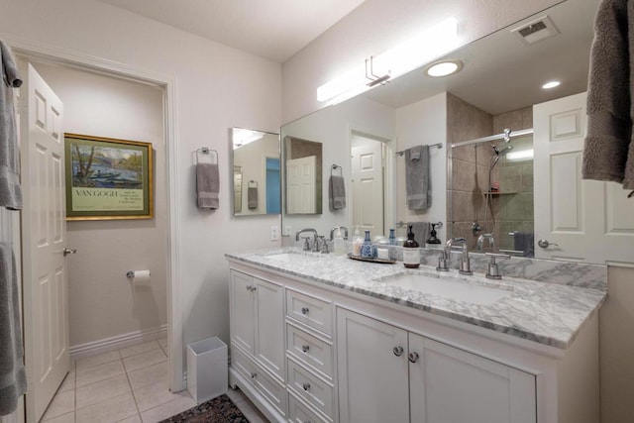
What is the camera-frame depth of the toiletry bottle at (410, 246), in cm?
147.6
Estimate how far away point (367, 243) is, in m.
1.731
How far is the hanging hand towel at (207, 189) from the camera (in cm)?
207.8
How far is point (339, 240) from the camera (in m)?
1.969
